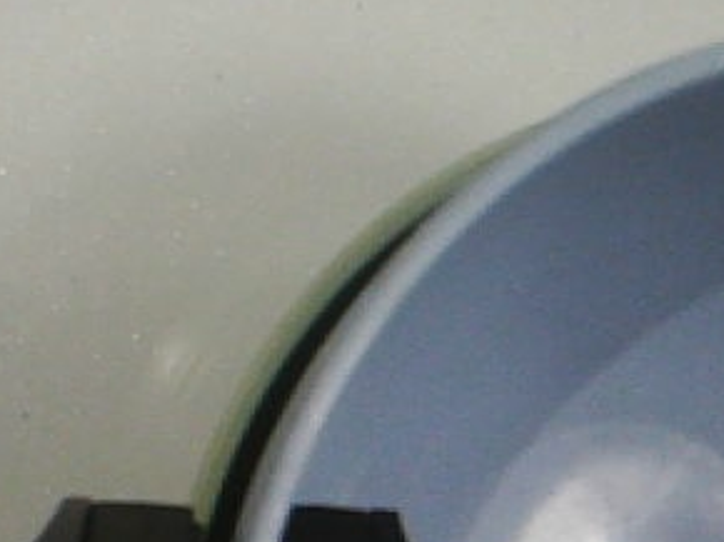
The spot at <692, 68> sits 13.1 centimetres from the camera.
The spot at <530, 358> lies at a distance from the spot at <715, 128> of about 3.7 centimetres.
The distance from the camera to the spot at <680, 495> is 17.2 centimetres.
Along the camera's viewing axis, the spot at <310, 383> is 11.5 centimetres out.
From where the picture was taken, the spot at <702, 403> is about 17.1 centimetres away.
Out of the spot at <530, 358> and the spot at <330, 271>, the one further from the camera is the spot at <330, 271>.
From the lens, the spot at <715, 128> is about 13.8 centimetres away.
